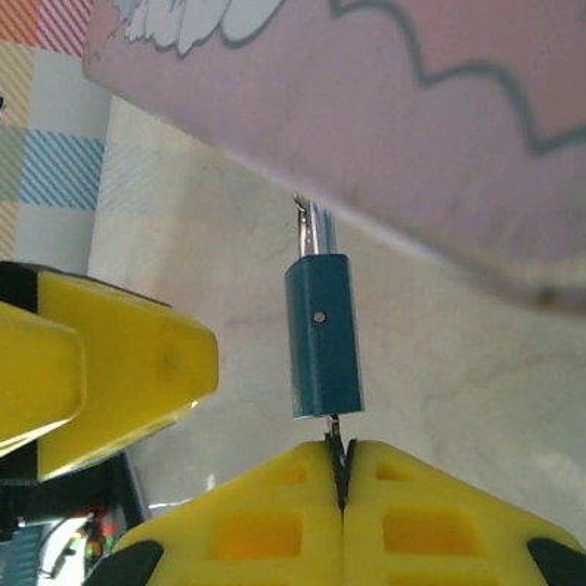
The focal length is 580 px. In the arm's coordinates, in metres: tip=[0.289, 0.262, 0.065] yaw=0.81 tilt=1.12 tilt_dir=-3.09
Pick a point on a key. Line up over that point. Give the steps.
Key: pixel (340, 445)
Spot straight below the gripper: (560, 450)
Gap right in the picture: about 0.006 m (as if seen from straight overhead; perspective puts the point's pixel left of the landing spot)
Gap up in the picture: about 0.006 m
Picture right, in the arm's axes = (cos(yaw), sin(yaw)) = (cos(0.81), sin(0.81)) = (0.689, 0.724)
Picture up, in the arm's axes = (-sin(yaw), cos(yaw)) = (-0.724, 0.689)
Move = gap right * picture right + gap up * picture up = 0.006 * (0.689, 0.724) + 0.006 * (-0.724, 0.689) = (0.000, 0.008) m
Target = tip + move = (0.289, 0.262) + (0.000, 0.008) = (0.289, 0.270) m
Distance to move = sqrt(0.000^2 + 0.008^2) = 0.008 m
Lined up already (within 0.02 m)? 0.008 < 0.02, so yes
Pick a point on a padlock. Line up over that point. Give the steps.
Padlock: pixel (323, 334)
Spot straight below the gripper: (560, 450)
Gap right in the picture: about -0.001 m
Gap up in the picture: about 0.023 m
Picture right, in the arm's axes = (cos(yaw), sin(yaw)) = (cos(0.81), sin(0.81)) = (0.689, 0.724)
Picture up, in the arm's axes = (-sin(yaw), cos(yaw)) = (-0.724, 0.689)
Move = gap right * picture right + gap up * picture up = -0.001 * (0.689, 0.724) + 0.023 * (-0.724, 0.689) = (-0.017, 0.015) m
Target = tip + move = (0.289, 0.262) + (-0.017, 0.015) = (0.272, 0.277) m
Distance to move = sqrt((-0.017)^2 + 0.015^2) = 0.023 m
Lined up already (within 0.02 m)? 0.023 >= 0.02, so no
